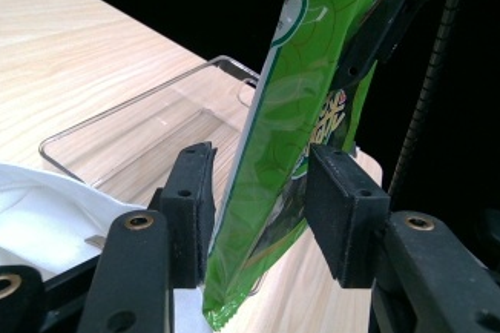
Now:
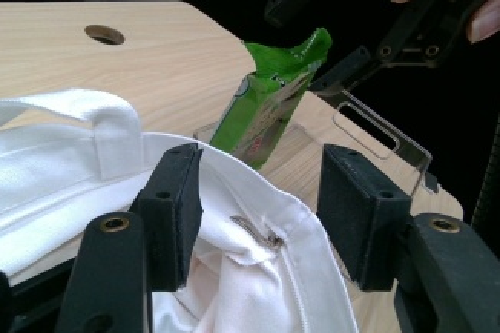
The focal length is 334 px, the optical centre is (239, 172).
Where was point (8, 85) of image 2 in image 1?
out of view
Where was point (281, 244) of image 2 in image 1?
hidden
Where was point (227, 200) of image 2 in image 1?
[77, 221]
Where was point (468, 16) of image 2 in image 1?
moved
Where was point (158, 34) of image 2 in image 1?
[36, 26]
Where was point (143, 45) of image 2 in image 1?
[14, 41]
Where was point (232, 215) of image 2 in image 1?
[84, 238]
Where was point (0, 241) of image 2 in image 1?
out of view
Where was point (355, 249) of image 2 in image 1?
on the gripper
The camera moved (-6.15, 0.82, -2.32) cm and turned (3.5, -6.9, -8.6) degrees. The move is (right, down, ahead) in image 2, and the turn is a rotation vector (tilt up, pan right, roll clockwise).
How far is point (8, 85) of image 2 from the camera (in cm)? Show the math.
In image 1: out of view, so can't triangulate
Depth: about 30.5 cm
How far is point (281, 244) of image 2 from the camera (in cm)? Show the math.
In image 1: hidden, so can't triangulate
Depth: about 19.7 cm
